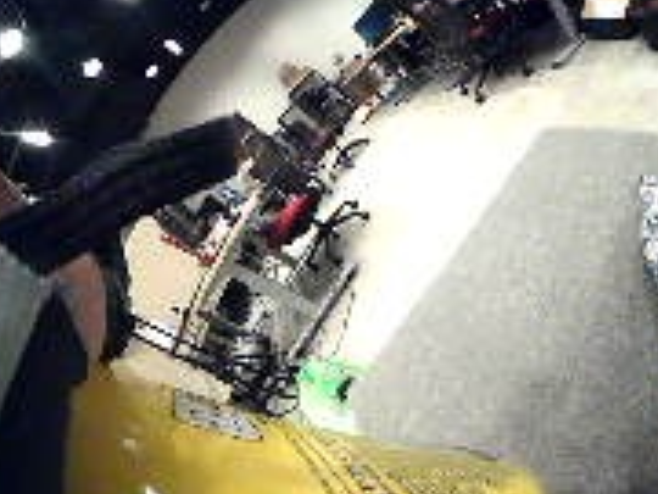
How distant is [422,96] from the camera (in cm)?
267.9

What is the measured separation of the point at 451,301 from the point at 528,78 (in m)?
1.878

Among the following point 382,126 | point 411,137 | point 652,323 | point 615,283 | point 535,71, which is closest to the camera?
point 652,323

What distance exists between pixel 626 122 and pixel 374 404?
127.0 centimetres

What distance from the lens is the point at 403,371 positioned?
26.3 centimetres

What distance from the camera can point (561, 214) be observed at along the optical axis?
19.6cm

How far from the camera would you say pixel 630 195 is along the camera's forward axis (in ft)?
0.455

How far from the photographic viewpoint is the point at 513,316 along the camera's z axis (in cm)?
19.0

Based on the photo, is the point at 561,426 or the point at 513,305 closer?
the point at 561,426

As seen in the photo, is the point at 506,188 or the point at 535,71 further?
the point at 535,71

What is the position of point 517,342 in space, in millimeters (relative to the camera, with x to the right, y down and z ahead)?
(145, 75, 175)

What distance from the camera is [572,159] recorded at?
213 millimetres

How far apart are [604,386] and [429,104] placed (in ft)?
9.304

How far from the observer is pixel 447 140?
172.6cm

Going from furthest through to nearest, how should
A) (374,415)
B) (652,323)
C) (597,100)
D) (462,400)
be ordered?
(597,100) → (374,415) → (462,400) → (652,323)

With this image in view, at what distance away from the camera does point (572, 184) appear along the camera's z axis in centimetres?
19.9

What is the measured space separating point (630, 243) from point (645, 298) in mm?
50

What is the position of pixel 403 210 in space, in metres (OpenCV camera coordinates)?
(0.479, -0.248, 1.771)

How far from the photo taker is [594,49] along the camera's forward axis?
0.896 meters

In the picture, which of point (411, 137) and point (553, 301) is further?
point (411, 137)

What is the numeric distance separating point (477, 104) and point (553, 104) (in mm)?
697

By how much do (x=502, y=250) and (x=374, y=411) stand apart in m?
0.220

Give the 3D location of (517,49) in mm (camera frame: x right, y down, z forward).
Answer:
(1336, -1662, 1585)
